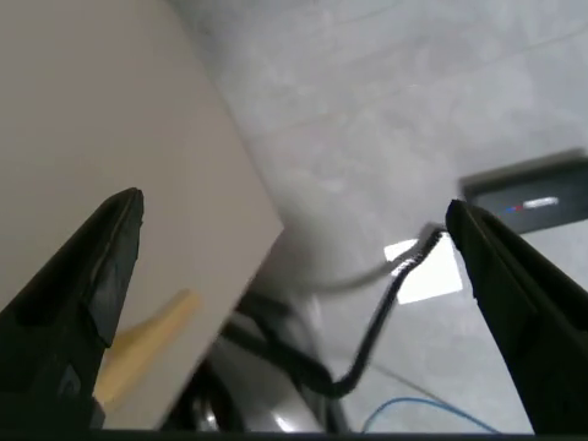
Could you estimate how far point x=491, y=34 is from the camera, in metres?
0.690m
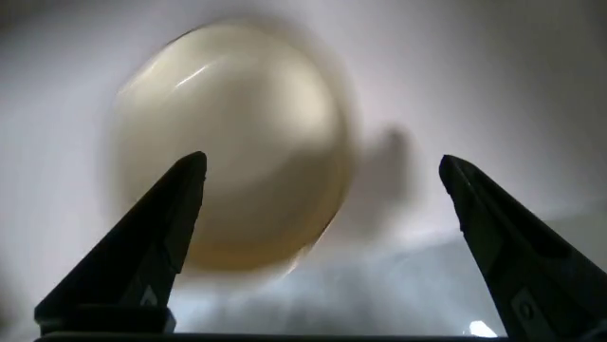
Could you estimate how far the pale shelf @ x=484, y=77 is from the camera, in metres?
0.169m
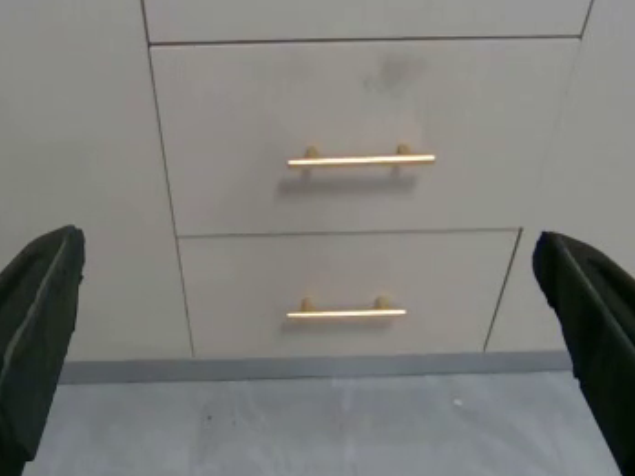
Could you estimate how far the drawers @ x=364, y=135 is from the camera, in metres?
0.634m
